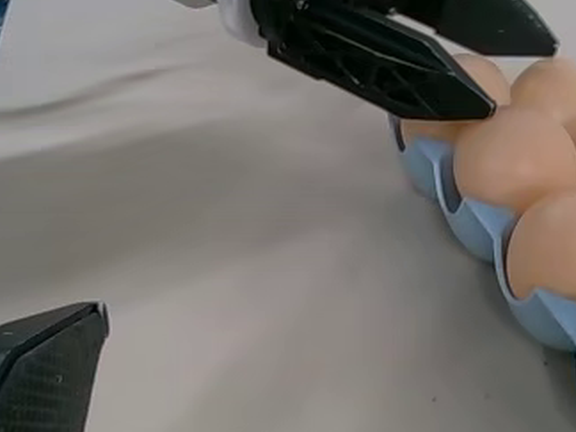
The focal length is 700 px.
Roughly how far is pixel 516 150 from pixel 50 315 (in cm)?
18.3

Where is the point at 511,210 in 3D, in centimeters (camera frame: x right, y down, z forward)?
(7.5, -0.2, 23.4)

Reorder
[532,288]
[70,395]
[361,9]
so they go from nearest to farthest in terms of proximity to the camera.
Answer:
[70,395] → [532,288] → [361,9]

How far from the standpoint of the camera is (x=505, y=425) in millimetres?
205

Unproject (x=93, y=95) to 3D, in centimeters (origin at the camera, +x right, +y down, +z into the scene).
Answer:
(-9.8, -6.0, 36.1)

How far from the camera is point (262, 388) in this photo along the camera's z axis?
0.21 m

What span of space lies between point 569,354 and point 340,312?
8.0cm

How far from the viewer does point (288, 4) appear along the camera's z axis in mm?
253

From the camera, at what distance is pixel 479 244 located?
24.4 cm

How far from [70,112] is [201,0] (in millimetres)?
87

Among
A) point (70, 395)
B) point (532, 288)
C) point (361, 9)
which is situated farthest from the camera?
point (361, 9)

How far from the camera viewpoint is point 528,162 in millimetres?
235

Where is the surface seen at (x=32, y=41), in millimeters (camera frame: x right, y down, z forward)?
(-144, -98, 408)

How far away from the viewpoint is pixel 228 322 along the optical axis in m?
0.24

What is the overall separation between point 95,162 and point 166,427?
147 mm

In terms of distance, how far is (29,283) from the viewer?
0.25 metres

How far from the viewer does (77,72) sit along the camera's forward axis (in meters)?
0.38

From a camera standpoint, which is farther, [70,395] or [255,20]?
[255,20]

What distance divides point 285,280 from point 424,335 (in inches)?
2.12

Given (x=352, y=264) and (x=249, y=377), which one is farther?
(x=352, y=264)

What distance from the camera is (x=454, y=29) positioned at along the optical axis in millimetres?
307

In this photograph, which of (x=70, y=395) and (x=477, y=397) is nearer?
(x=70, y=395)

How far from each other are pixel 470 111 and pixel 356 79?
4.2 centimetres
